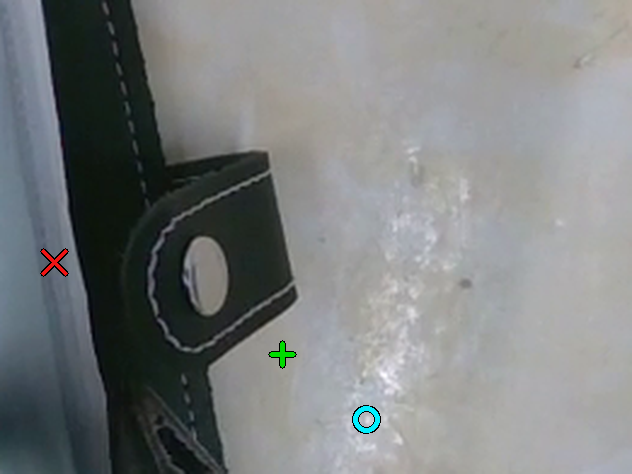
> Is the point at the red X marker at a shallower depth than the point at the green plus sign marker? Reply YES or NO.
YES
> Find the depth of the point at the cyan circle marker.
170 mm
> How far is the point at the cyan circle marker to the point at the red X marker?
58 mm
